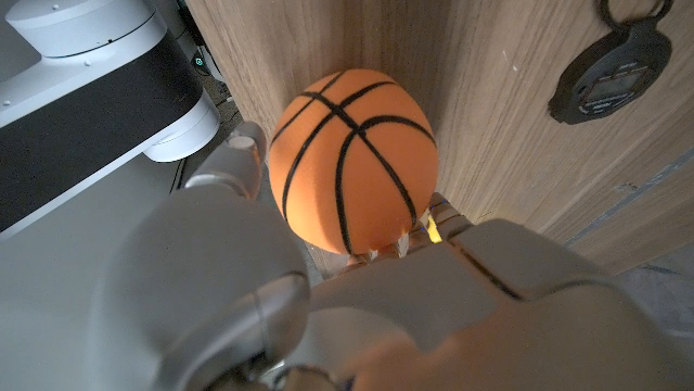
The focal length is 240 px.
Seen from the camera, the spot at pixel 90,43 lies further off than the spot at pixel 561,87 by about 4.2 inches.
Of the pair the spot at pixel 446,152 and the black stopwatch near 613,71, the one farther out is the spot at pixel 446,152.
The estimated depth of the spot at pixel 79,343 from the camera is 32.2 inches.
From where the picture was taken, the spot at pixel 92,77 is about 12.4 inches away.
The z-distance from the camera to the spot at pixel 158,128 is 15.5 inches.
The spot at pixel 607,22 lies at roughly 6.2 inches from the camera.
